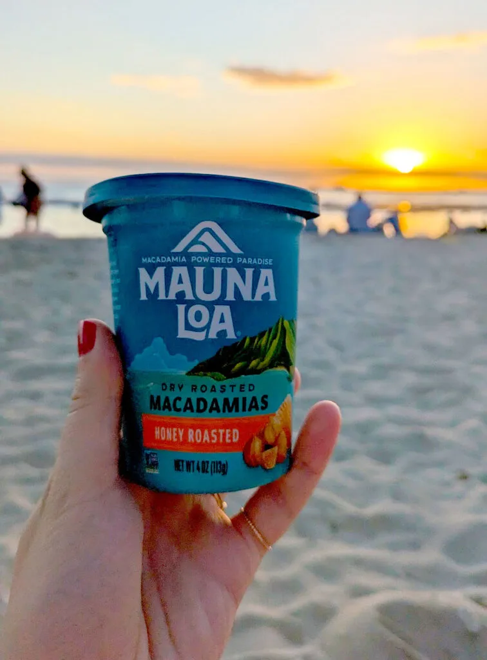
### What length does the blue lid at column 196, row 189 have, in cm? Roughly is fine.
Roughly 8 cm

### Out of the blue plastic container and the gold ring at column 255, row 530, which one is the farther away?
The gold ring

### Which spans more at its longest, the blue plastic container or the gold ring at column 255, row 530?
The blue plastic container

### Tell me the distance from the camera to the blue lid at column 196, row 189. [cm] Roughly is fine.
Roughly 30 cm

